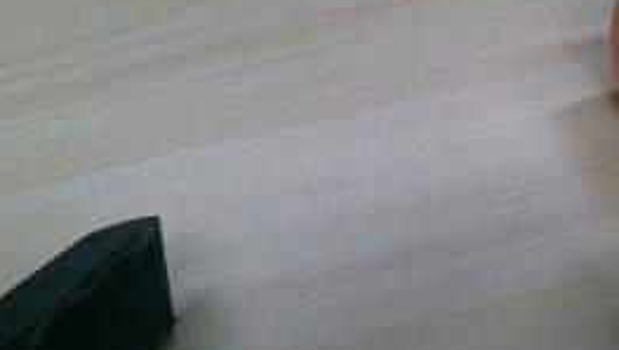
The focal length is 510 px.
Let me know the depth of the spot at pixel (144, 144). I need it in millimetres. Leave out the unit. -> 122
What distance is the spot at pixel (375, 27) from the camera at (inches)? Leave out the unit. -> 5.3
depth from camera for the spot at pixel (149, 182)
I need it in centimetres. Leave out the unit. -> 11.7
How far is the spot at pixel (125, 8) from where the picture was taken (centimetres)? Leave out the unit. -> 14.6
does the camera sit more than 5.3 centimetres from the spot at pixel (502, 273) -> Yes.
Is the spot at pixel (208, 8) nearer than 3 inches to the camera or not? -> No.
